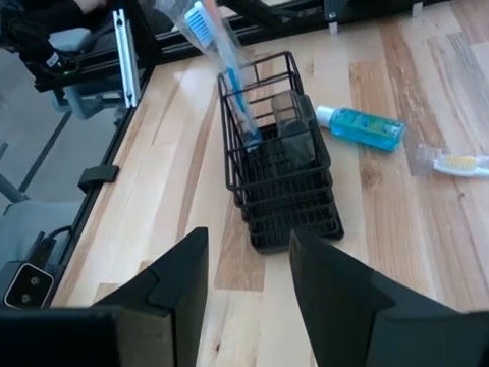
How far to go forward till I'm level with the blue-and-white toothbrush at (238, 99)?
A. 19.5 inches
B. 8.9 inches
B
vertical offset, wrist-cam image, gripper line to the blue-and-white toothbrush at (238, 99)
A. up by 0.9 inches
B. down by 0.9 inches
A
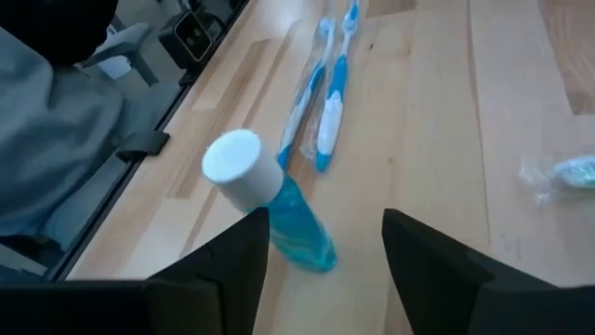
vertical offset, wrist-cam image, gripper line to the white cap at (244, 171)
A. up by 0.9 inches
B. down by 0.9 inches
A
